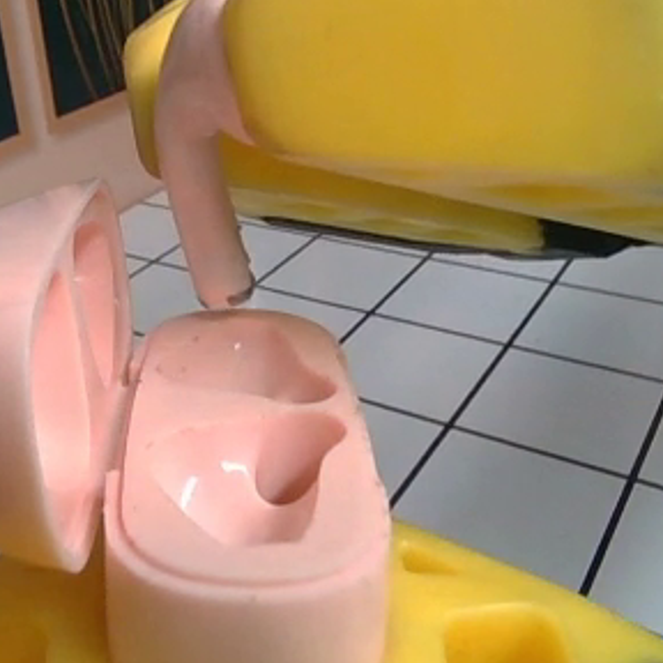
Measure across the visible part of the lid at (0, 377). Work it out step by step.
Actual size ≈ 2.8 cm
Endpoints: (0, 210), (0, 551)
Apparent size = 551 - 210 = 341 px
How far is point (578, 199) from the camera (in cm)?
8.2
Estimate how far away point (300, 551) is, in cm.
6.0
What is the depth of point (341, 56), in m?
0.074
